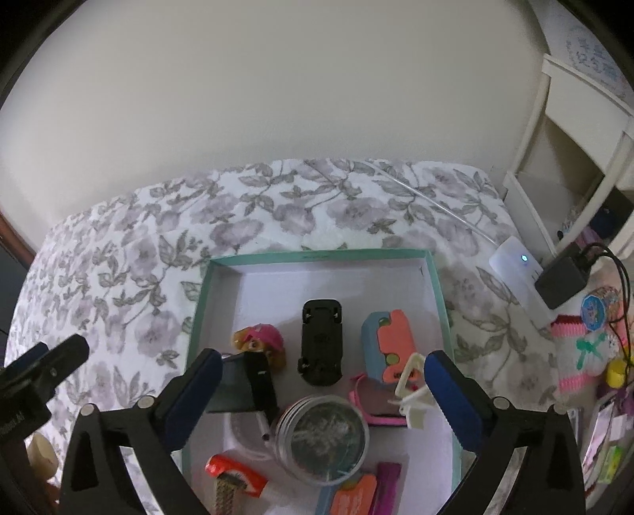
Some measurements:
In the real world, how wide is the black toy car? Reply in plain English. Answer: Maybe 0.033 m.
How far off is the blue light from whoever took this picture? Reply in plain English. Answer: Looks like 0.212 m.
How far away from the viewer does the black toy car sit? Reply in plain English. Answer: That's 0.191 m.
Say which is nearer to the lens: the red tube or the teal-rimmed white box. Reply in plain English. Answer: The nearer one is the red tube.
